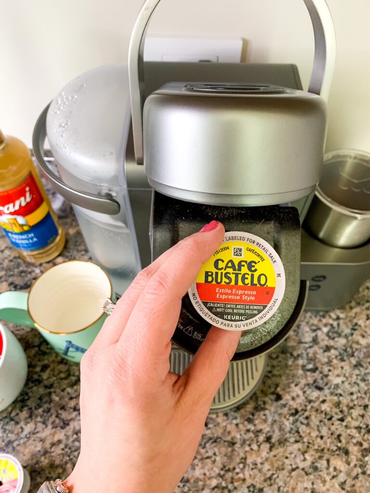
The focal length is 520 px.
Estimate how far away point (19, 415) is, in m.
0.357
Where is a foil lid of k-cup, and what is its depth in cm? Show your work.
Pixel: (240, 283)
Endpoints: (213, 324), (266, 242)
Size in pixels = √((266 - 213)² + (324 - 242)²) = 98 px
Actual size ≈ 5.1 cm
Distance from the camera = focal length × actual size / size in pixels = 520 × 5.1 / 98 = 27.1 cm
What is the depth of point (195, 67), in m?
0.354
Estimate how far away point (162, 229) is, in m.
0.273
